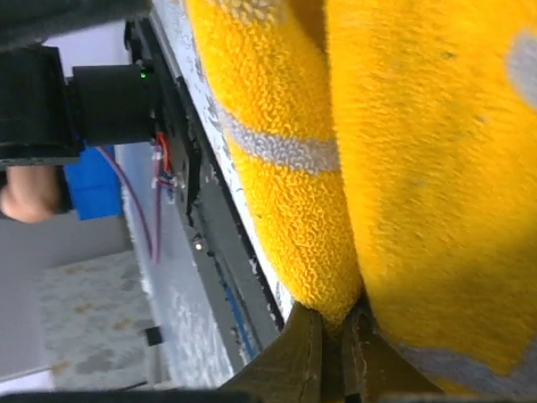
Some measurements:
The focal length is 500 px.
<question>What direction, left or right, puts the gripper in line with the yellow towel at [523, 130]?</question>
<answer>right</answer>
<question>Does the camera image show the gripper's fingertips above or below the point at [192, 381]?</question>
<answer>above</answer>
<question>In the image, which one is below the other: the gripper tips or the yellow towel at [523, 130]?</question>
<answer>the gripper tips</answer>
